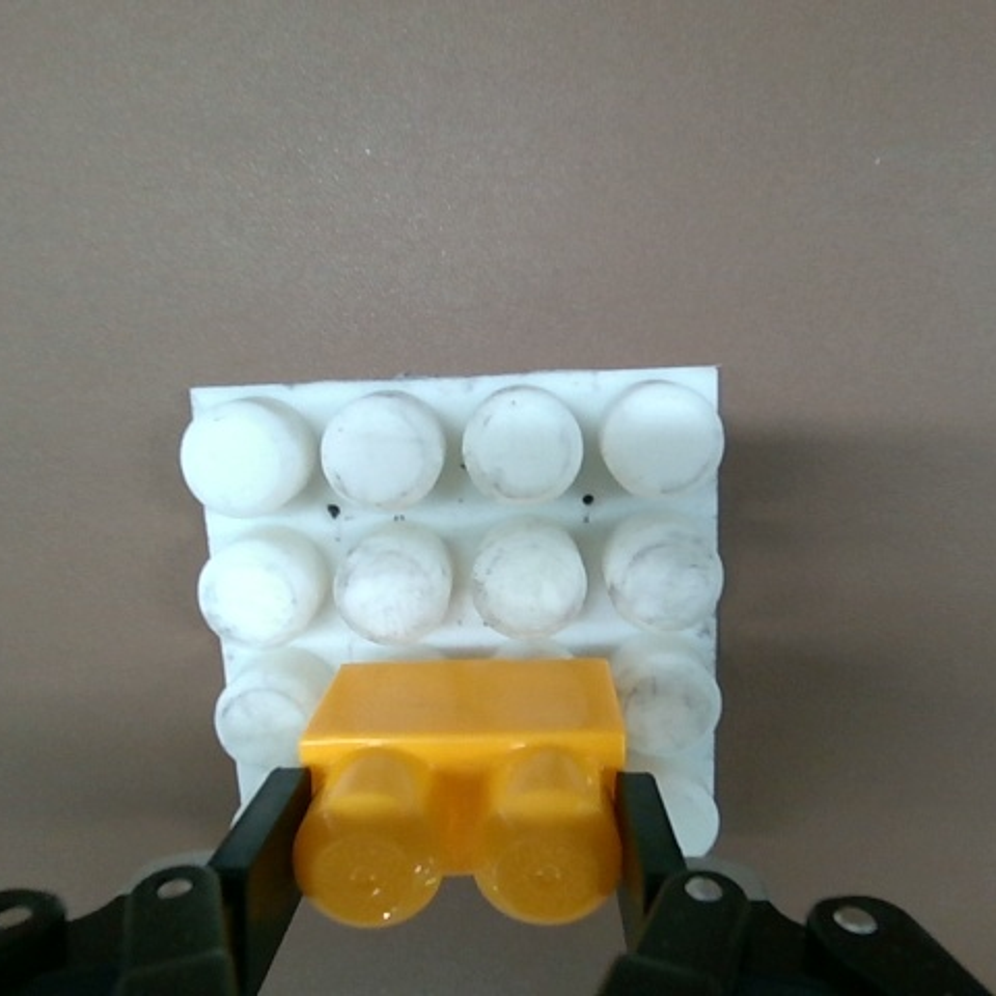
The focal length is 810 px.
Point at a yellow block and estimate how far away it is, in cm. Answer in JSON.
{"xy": [453, 766], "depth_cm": 14.8}
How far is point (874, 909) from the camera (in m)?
0.105
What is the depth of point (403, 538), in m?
0.190
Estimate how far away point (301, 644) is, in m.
0.203
